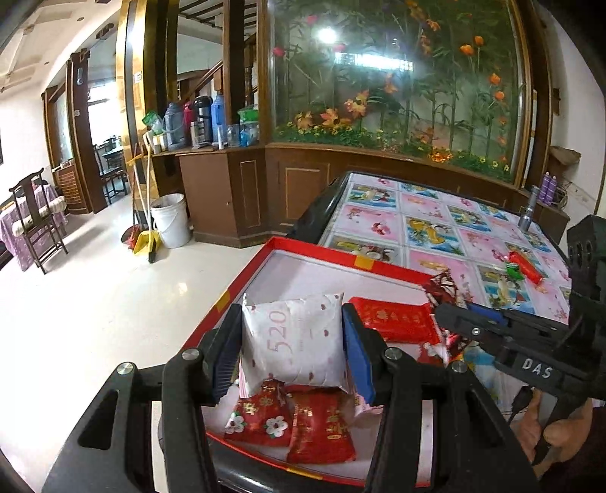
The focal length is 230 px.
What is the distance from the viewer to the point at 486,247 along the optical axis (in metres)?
0.393

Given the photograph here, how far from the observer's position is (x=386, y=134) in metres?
1.239

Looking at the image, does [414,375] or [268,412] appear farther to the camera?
[268,412]

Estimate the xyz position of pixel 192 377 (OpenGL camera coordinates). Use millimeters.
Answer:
(-34, -44, -66)

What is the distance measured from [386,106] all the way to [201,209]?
1.449 metres

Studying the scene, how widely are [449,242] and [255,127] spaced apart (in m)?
1.334

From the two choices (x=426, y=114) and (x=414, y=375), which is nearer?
(x=414, y=375)

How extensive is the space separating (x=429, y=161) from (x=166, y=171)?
2.023 metres

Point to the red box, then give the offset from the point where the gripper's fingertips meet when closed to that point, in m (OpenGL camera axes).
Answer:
[303, 253], offset (0.018, 0.028, -0.207)

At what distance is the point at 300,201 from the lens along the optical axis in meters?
1.548

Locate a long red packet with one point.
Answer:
(525,267)

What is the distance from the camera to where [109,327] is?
3.479 ft

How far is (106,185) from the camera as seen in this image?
2668 mm

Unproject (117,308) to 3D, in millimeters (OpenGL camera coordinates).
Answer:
(-1146, -397, -1190)

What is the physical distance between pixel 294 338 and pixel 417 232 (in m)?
0.432

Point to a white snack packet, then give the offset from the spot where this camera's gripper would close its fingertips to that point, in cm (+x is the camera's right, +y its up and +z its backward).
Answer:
(294, 341), offset (0.1, -0.8, 2.9)

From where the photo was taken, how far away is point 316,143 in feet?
4.431

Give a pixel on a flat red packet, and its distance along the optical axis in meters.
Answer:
(394, 321), 0.232 meters

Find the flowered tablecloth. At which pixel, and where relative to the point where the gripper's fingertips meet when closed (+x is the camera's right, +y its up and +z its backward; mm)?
(436, 235), offset (309, 62, -300)

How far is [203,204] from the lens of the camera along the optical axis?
1.610 metres

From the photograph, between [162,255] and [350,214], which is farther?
[162,255]

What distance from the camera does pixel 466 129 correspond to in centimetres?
103.6

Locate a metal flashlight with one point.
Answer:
(527, 211)
